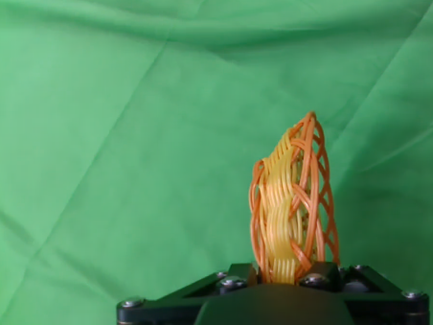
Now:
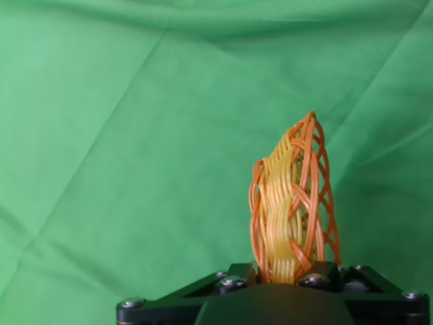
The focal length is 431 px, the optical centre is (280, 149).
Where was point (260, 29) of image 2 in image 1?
[261, 37]
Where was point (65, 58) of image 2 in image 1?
[70, 68]
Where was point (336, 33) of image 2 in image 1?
[336, 40]
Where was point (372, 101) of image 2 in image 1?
[372, 107]
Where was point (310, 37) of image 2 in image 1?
[311, 45]
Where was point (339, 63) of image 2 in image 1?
[340, 70]
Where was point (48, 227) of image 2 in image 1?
[54, 236]
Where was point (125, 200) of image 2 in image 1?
[130, 208]
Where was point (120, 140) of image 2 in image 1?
[124, 148]
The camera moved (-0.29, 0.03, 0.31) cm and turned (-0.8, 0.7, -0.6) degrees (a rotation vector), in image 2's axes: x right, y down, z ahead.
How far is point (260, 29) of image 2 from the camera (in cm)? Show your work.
In image 1: (261, 37)
Lens distortion: small
With the camera's turn undone = (261, 37) rotated by (0.8, -0.7, 0.6) degrees = (257, 30)
Shift in x = 257 − 260 = -3 px, too small to triangulate
Estimated depth ≈ 36.7 cm
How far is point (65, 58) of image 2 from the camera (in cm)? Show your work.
In image 1: (70, 68)
Lens distortion: small
With the camera's turn undone = (70, 68) rotated by (0.8, -0.7, 0.6) degrees = (64, 59)
Shift in x = 64 − 65 = -1 px, too small to triangulate
Estimated depth ≈ 40.4 cm
